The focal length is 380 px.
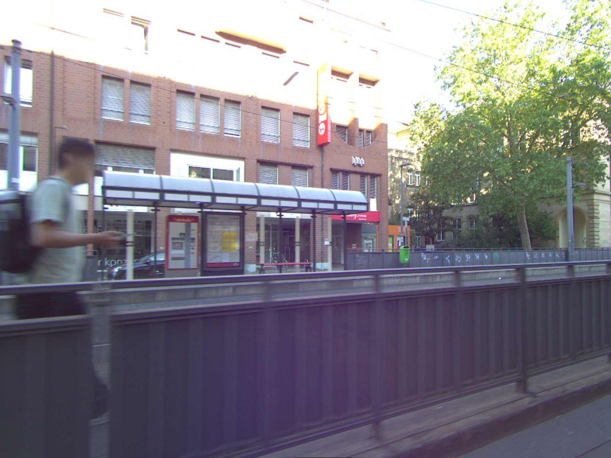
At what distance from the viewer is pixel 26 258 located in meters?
2.16

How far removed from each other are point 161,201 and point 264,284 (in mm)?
4144

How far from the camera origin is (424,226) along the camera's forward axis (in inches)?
1666

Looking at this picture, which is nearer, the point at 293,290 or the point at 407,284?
the point at 293,290

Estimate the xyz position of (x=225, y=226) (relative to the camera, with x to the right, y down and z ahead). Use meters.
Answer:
(-2.68, -0.08, 12.73)

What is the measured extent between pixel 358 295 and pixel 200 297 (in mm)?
4170

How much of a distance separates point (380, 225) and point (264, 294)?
709 inches

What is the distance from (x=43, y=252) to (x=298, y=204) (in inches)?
401

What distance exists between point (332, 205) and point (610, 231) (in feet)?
123

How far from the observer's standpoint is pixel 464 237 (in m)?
36.0

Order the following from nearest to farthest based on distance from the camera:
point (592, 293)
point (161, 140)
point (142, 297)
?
1. point (592, 293)
2. point (142, 297)
3. point (161, 140)

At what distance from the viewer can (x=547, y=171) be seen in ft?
77.6

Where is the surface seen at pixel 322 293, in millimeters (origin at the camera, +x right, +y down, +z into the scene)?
(479, 1771, 10752)

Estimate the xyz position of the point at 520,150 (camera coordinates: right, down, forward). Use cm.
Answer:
(1721, -600, 2927)

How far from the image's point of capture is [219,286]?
1042 cm

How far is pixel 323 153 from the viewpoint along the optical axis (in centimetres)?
2516

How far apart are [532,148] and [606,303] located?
26.5 meters

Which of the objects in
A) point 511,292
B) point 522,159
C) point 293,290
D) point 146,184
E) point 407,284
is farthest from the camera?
point 522,159

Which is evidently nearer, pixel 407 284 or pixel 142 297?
pixel 142 297

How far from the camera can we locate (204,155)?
21.8 metres

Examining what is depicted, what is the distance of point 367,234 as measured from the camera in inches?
1211

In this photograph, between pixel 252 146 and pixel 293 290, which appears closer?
pixel 293 290

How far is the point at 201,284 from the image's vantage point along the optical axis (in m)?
10.2
